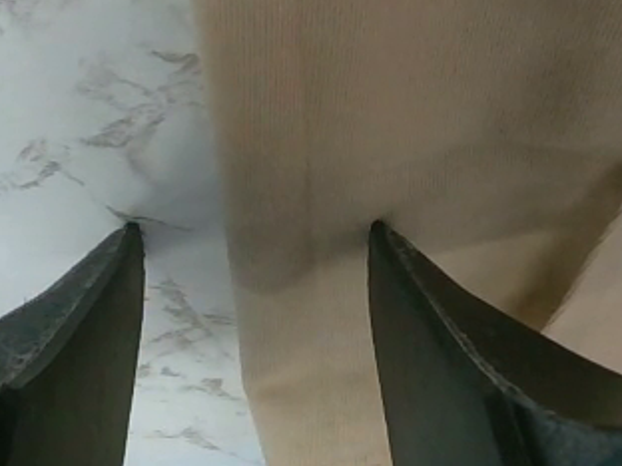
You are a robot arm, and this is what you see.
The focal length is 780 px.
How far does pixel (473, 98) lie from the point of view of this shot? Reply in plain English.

The range from the camera to pixel (473, 98) is 128 mm.

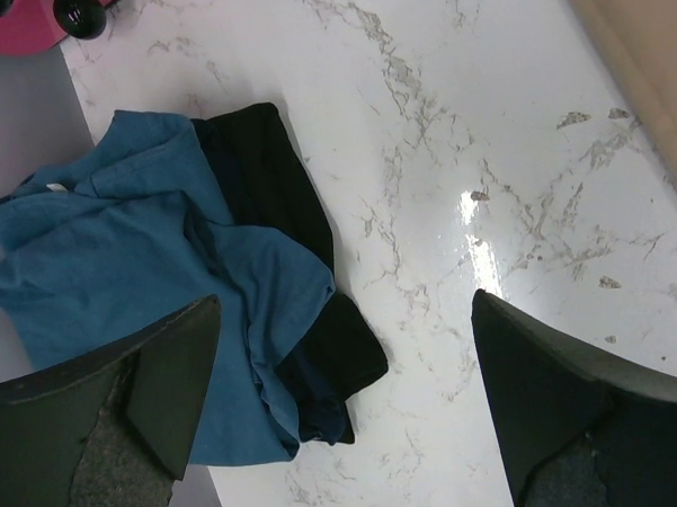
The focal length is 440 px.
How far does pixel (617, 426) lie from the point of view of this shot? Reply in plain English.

The range from the camera to pixel (617, 426) is 68 mm.

